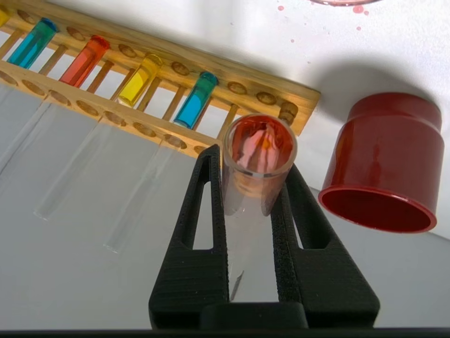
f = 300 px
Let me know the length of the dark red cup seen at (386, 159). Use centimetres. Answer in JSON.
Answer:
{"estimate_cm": 11.5}
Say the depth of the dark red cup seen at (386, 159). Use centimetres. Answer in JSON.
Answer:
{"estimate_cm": 20.7}
